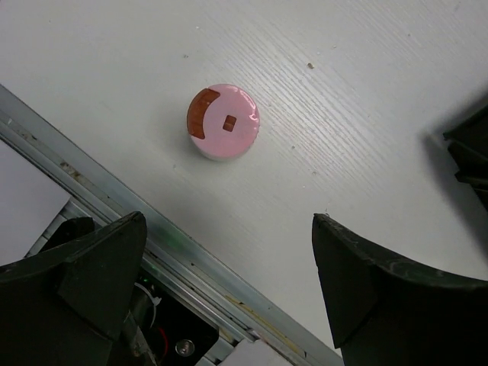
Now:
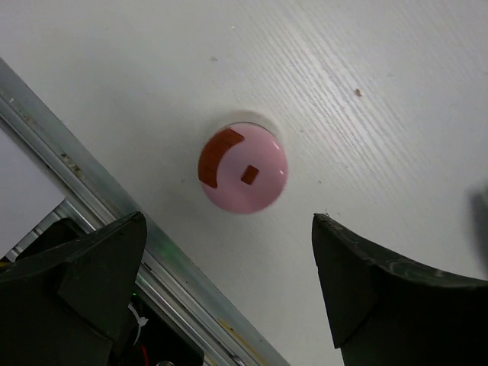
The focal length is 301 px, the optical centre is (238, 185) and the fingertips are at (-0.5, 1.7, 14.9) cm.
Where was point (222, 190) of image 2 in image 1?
[209, 139]
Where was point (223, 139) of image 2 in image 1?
[203, 98]
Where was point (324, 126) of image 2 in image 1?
[288, 99]
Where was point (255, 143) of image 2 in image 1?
[229, 97]
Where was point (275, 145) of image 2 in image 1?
[245, 97]
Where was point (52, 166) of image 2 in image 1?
[53, 175]
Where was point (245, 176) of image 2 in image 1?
[226, 124]
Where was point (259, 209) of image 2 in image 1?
[242, 151]
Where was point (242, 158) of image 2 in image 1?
[221, 110]
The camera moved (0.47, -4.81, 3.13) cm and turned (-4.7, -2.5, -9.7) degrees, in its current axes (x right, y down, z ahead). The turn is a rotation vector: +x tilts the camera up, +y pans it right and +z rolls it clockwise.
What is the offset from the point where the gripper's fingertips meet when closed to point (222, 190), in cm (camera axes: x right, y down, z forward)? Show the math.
Same point in image 1: (209, 139)
Lens distortion: small
Without the rotation = (209, 139) rotated by (4.7, 2.5, 9.7) degrees = (232, 110)
Shift in y = 110 - 190 = -80 px
Pixels from centre = 110 - 185 = -75 px
Depth = (focal length · move down - pixels from centre · move ahead) / shift = (301 · (-4.81) - (-75) · 3.13) / (-80) = (-1447.81 - (-234.75)) / (-80) = -1213.06 / (-80) = 15.2 cm
Right of the camera = (x - centre x) · depth / focal length = (222 - 238) · 15.2 / 301 = -0.8 cm
Down from the camera = (y - centre y) · depth / focal length = (190 - 185) · 15.2 / 301 = 0.3 cm
Offset = (right, down, depth) - fingertips = (-0.8, 0.3, 15.2) - (-0.5, 1.7, 14.9) = (-0.3, -1.4, 0.3) cm
Would the fingertips close on that exact spot? maybe
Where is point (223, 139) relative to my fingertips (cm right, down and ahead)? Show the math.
Same point in image 1: (203, 98)
Lens distortion: small
Without the rotation = (203, 98) rotated by (4.7, 2.5, 9.7) degrees = (233, 67)
Shift in y = 67 - 139 = -72 px
Pixels from centre = 67 - 185 = -118 px
Depth = (focal length · move down - pixels from centre · move ahead) / shift = (301 · (-4.81) - (-118) · 3.13) / (-72) = (-1447.81 - (-369.34)) / (-72) = -1078.47 / (-72) = 15.0 cm
Right of the camera = (x - centre x) · depth / focal length = (223 - 238) · 15.0 / 301 = -0.7 cm
Down from the camera = (y - centre y) · depth / focal length = (139 - 185) · 15.0 / 301 = -2.3 cm
Offset = (right, down, depth) - fingertips = (-0.7, -2.3, 15.0) - (-0.5, 1.7, 14.9) = (-0.2, -4.0, 0.1) cm
Would the fingertips close on that exact spot? no
